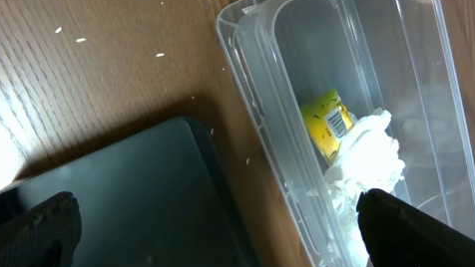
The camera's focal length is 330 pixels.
Would the yellow-green snack wrapper sit on the right once the photo is rotated through 180 degrees?

no

Should a stitched panorama frame go on the left or right edge to reveal more space on the yellow-green snack wrapper's side of the gripper?

right

